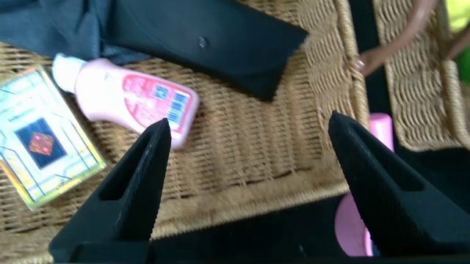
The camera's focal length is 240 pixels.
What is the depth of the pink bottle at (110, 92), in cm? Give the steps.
Physical span ≈ 11.4 cm
Endpoints: (52, 73), (192, 121)
Apparent span = sqrt((192 - 52)^2 + (121 - 73)^2) = 148 px
Depth = focal length * physical span / apparent span = 240 * 11.4 / 148 = 18.5 cm
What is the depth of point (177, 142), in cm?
19.8
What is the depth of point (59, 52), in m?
0.197
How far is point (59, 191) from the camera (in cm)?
18.2
